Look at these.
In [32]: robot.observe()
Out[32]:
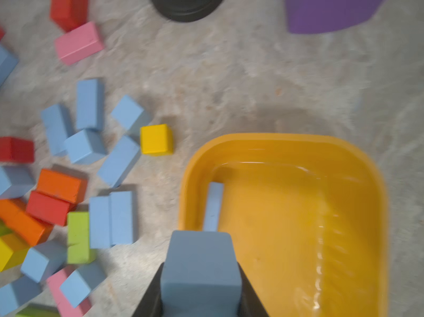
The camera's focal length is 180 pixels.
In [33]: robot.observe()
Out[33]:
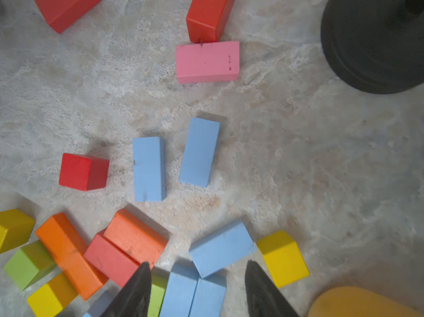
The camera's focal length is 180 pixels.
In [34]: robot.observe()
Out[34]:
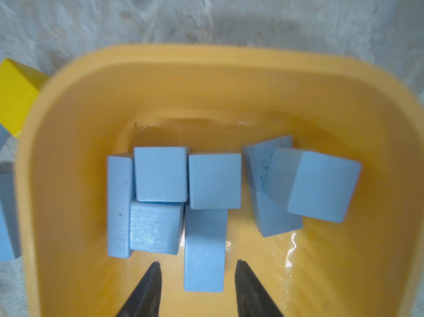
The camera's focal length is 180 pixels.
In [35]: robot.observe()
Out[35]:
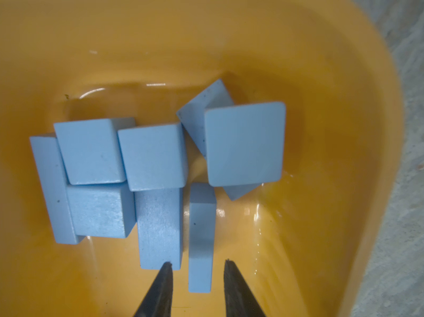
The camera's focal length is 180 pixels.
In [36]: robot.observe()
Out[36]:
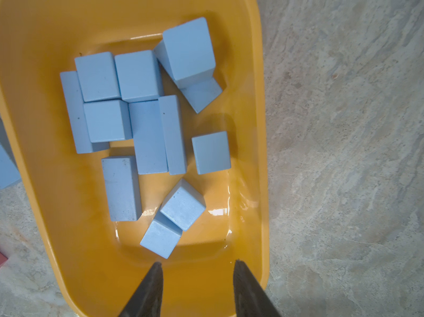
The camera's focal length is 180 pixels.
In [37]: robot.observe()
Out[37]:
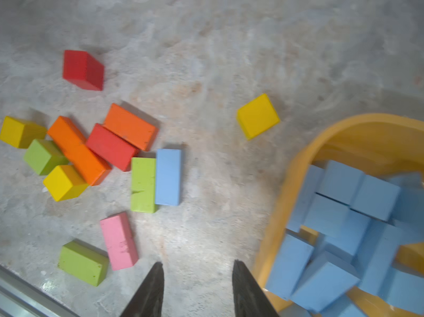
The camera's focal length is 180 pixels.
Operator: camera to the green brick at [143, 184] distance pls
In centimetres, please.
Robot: 20.2 centimeters
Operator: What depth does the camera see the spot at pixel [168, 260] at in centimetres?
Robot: 21.3 centimeters
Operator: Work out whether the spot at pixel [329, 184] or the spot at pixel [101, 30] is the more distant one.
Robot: the spot at pixel [101, 30]
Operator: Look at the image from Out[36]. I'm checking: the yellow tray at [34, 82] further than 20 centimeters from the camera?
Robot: nope
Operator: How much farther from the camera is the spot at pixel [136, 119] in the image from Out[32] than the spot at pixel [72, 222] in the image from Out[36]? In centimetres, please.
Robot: 6.6 centimeters
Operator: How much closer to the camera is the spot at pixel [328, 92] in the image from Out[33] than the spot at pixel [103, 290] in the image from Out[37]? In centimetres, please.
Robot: 3.2 centimeters
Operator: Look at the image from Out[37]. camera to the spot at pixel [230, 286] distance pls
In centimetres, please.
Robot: 20.6 centimeters
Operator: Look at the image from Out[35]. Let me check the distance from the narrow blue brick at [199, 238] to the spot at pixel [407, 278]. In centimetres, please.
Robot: 18.4 centimeters
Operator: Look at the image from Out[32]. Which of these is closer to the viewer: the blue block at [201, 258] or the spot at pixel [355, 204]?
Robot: the blue block at [201, 258]
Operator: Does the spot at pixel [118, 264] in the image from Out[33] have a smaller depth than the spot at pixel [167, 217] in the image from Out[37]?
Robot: yep
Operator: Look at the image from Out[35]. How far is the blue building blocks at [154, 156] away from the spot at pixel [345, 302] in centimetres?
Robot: 9.6 centimeters
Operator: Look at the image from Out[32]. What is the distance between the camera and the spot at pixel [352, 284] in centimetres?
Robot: 16.6 centimeters
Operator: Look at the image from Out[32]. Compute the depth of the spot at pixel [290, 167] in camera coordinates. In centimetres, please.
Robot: 21.4 centimeters
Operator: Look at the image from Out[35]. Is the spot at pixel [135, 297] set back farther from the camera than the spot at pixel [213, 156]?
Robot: yep
